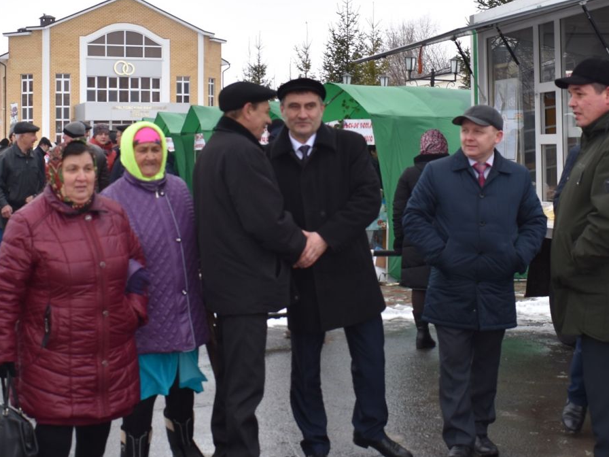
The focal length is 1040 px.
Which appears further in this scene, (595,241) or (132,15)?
(132,15)

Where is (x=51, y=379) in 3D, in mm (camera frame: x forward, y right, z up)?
(4666, -1128, -668)

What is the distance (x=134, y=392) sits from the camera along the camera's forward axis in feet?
16.1

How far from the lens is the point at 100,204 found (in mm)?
4870

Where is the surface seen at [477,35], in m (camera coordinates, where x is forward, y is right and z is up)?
(10.77, 1.79, 1.99)

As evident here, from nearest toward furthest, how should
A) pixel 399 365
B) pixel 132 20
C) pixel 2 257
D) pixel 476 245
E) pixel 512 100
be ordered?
pixel 2 257, pixel 476 245, pixel 399 365, pixel 512 100, pixel 132 20

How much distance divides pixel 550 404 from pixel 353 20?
66.2ft

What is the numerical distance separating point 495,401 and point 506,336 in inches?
103

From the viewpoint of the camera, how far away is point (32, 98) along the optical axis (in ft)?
224

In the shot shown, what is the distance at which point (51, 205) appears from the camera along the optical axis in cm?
473

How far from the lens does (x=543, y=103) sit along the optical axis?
33.2 feet

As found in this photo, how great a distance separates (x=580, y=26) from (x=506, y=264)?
15.8 ft

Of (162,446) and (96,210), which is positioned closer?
(96,210)

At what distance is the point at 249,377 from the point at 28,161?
26.0 ft

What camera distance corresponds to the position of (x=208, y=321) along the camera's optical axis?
215 inches

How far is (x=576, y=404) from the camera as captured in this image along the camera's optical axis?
645 cm

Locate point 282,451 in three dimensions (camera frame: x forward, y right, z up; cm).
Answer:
(606, -13, -127)

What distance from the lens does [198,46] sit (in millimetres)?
72238

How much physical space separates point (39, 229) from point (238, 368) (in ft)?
3.89

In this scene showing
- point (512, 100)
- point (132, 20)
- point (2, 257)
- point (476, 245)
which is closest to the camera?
point (2, 257)

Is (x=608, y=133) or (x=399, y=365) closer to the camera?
(x=608, y=133)

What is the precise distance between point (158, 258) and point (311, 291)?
81 centimetres

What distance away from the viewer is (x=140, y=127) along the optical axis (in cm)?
526
